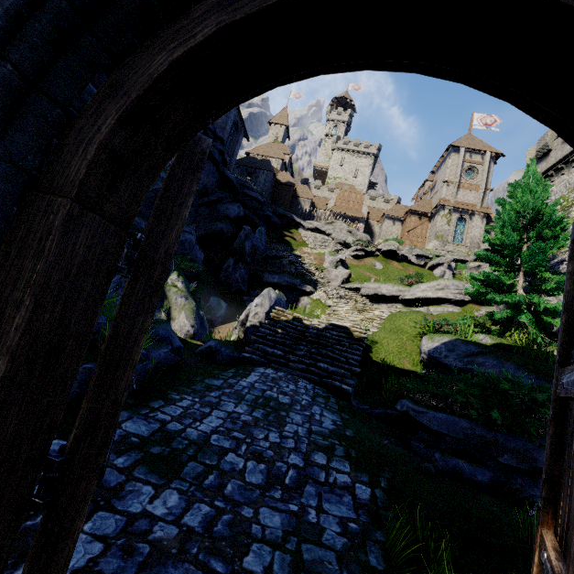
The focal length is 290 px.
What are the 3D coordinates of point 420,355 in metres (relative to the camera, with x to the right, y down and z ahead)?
(5.53, 2.84, 12.13)

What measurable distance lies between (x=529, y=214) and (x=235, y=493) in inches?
594

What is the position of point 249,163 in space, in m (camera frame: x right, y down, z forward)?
(-5.59, -18.36, 43.48)

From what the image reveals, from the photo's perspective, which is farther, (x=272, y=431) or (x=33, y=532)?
(x=272, y=431)

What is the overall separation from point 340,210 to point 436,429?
143 ft

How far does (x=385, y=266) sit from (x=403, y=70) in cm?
2900

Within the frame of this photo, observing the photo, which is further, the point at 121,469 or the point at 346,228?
the point at 346,228

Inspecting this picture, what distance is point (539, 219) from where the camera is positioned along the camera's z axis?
1284 cm

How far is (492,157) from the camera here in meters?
40.5

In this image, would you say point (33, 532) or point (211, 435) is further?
point (211, 435)

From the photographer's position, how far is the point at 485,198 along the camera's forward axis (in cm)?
3960

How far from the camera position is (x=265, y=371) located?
8.29m

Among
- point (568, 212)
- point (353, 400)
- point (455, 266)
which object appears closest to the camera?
point (353, 400)

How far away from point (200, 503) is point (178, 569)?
82 centimetres

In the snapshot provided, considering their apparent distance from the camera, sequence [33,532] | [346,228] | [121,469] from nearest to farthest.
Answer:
[33,532]
[121,469]
[346,228]

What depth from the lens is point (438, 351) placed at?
1021 cm

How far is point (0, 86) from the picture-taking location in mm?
1071

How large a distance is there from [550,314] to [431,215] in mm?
34919

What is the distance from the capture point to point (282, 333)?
11.0 m

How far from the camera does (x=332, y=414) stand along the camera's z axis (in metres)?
6.49

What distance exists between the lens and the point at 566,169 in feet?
73.9

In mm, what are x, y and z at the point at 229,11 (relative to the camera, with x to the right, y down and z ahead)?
(-267, -1272, 1353)

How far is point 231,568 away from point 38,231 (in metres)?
2.74
